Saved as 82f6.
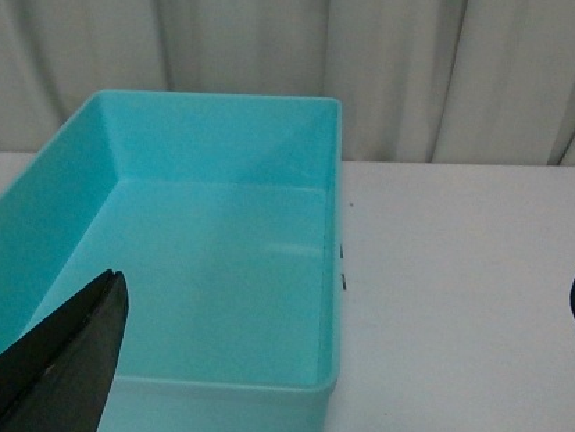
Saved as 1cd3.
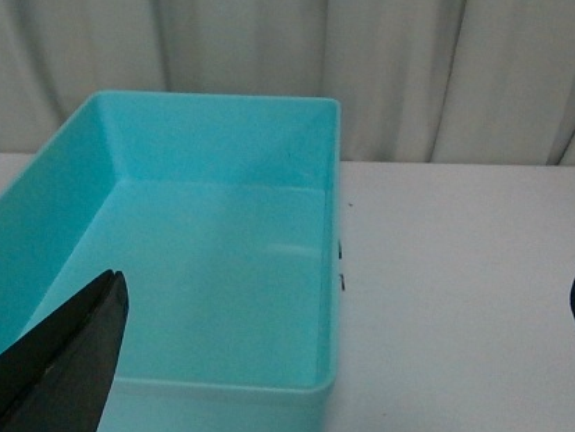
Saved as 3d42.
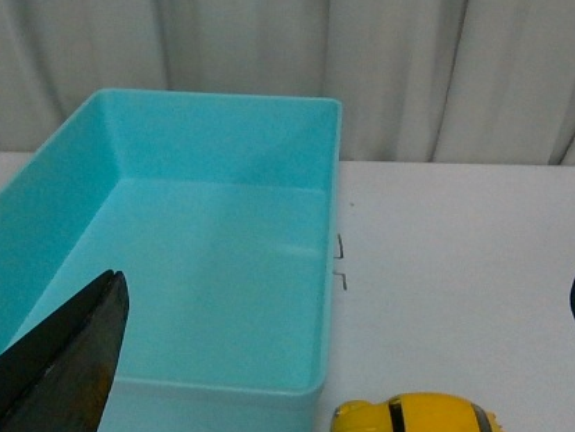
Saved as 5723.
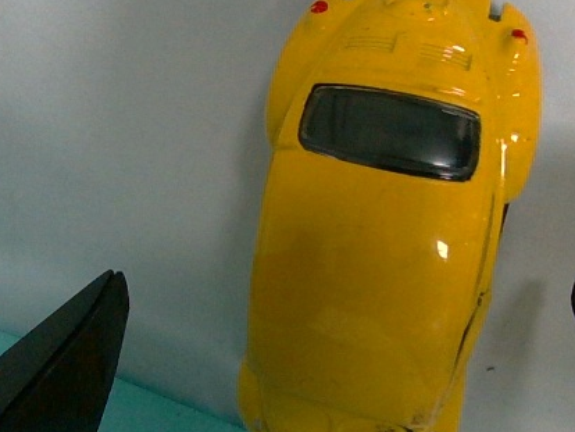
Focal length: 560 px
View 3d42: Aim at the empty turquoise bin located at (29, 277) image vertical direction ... Down
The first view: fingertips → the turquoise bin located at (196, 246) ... 406 millimetres
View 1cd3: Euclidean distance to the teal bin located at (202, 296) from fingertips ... 359 millimetres
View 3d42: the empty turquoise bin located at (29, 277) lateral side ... Left
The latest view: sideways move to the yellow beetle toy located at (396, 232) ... 6 millimetres to the right
